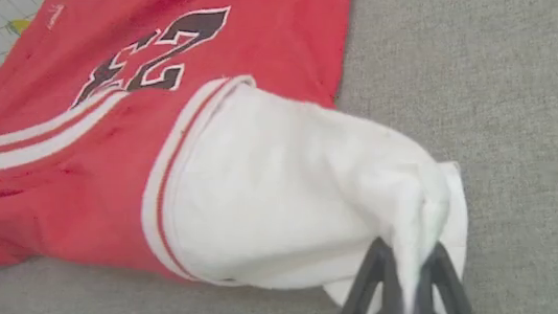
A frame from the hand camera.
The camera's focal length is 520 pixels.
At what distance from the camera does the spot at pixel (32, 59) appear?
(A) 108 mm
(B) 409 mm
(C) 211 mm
B
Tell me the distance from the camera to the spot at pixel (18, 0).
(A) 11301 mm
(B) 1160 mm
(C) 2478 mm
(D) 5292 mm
B
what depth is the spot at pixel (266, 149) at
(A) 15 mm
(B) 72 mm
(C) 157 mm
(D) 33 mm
C
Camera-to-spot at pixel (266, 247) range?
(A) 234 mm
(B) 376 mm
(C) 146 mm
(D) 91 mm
C
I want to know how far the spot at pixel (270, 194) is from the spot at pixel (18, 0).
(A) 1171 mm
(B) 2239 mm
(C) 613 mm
A
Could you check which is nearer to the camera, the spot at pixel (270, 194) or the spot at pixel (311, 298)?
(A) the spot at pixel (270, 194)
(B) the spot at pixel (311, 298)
A
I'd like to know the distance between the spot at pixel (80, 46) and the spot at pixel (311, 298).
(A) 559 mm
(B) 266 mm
B
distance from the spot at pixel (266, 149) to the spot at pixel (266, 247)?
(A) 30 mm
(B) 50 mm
A
